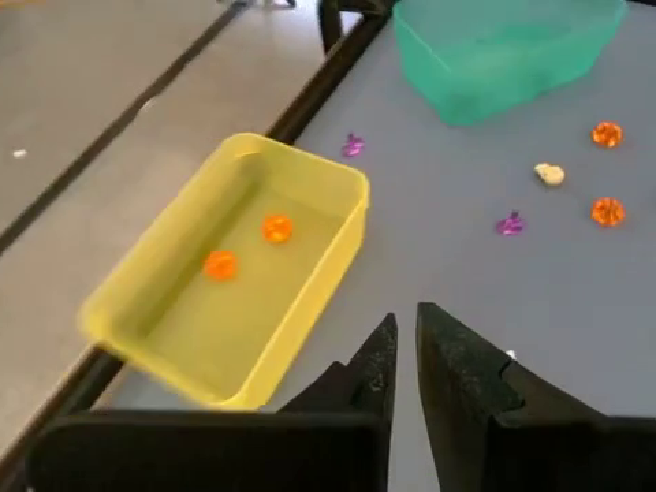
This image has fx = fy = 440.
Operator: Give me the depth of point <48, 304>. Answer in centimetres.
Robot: 138.4 cm
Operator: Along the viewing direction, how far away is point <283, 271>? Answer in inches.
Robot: 14.3 in
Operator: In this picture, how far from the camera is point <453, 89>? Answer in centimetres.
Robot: 38.1 cm
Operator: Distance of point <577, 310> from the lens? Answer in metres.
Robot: 0.313 m
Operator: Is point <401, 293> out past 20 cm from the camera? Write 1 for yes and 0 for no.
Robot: 1
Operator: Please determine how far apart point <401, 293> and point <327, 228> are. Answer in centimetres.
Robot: 8.5 cm
